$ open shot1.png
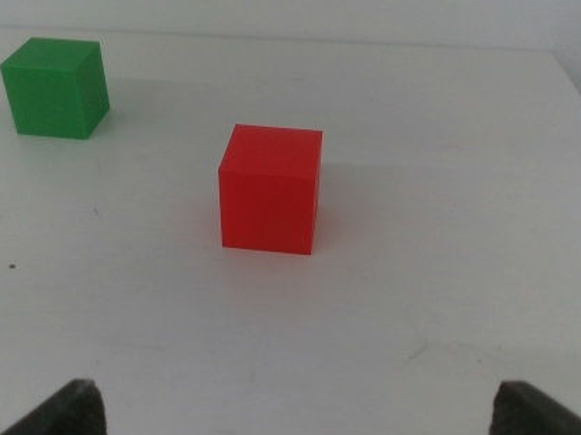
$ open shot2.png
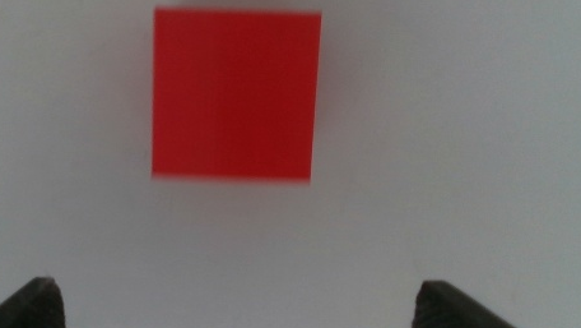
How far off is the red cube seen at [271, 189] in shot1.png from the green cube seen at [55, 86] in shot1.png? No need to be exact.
Around 7 inches.

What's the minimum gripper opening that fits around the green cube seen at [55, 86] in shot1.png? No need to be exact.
Around 3 inches.

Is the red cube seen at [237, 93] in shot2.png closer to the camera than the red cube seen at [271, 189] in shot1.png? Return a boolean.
True

